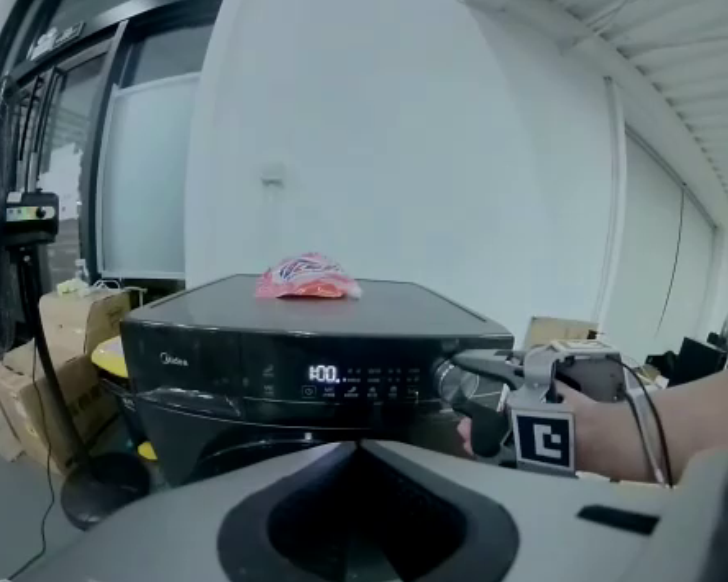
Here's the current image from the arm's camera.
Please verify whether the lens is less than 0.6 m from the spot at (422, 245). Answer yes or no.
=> no
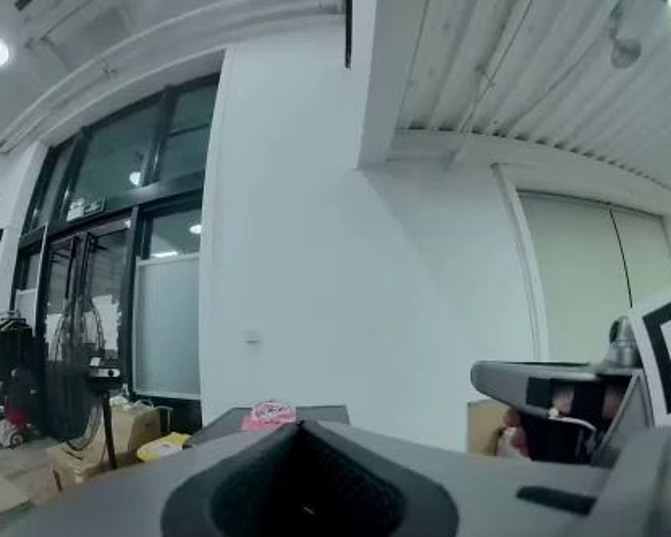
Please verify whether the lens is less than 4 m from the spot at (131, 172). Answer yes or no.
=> yes
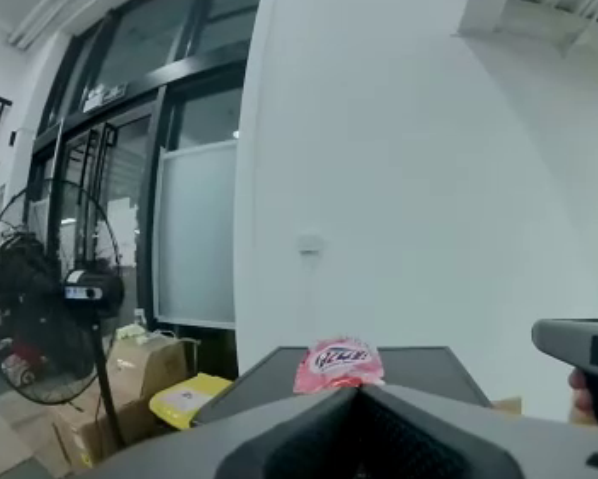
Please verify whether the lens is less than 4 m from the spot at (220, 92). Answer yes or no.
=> yes
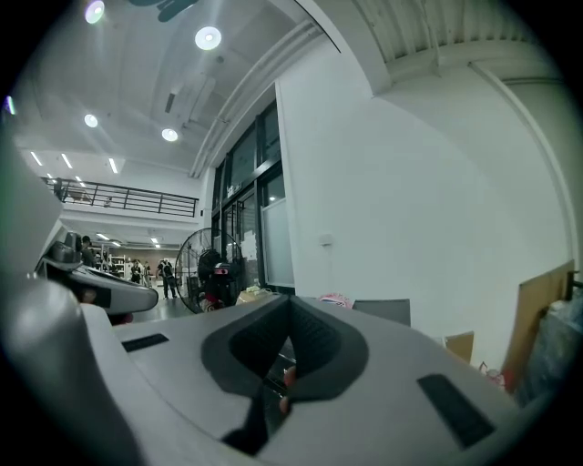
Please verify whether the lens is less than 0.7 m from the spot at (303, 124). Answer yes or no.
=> no
